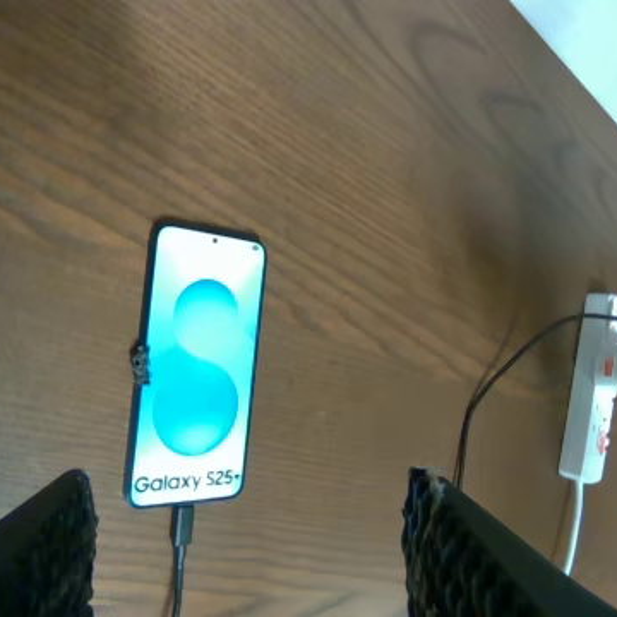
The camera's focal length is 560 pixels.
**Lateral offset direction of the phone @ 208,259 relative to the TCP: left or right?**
From what I can see, left.

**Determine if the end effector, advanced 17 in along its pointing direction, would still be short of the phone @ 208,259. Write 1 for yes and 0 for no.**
0

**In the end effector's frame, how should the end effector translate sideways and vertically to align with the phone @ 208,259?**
Go 1.2 in to the left and 1.7 in down.

